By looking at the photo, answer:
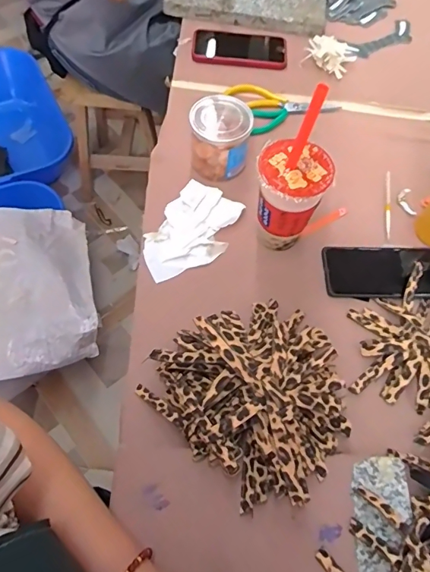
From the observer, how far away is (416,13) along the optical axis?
2.828 feet

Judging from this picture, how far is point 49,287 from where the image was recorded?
1025 millimetres

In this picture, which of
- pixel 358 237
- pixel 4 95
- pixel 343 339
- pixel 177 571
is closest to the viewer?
pixel 177 571

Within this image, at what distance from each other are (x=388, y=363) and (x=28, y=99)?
157.5 centimetres

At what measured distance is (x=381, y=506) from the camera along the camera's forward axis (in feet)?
1.40

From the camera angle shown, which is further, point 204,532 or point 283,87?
point 283,87

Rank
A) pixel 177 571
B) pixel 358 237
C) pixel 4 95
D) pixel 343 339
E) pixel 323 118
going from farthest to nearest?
pixel 4 95, pixel 323 118, pixel 358 237, pixel 343 339, pixel 177 571

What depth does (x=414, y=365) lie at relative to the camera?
0.51m

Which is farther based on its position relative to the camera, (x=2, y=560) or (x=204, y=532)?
(x=204, y=532)

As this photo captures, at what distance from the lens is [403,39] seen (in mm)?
820

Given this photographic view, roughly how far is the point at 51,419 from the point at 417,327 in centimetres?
96.5

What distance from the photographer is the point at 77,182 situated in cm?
146.0

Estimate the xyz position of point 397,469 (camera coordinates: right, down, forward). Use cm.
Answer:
(19.0, 19.0, 45.1)

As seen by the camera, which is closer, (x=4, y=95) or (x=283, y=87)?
(x=283, y=87)

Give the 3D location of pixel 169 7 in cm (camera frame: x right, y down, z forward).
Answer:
(-8.4, -51.7, 80.5)

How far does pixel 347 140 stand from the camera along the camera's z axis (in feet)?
2.27

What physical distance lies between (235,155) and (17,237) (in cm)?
70.5

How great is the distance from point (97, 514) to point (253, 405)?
16.8cm

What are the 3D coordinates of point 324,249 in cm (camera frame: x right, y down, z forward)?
(15.0, -5.0, 59.4)

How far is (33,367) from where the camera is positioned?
3.147ft

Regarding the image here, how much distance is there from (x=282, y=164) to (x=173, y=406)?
0.30 meters

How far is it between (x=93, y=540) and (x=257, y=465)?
0.546 feet

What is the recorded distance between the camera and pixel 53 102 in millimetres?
1584
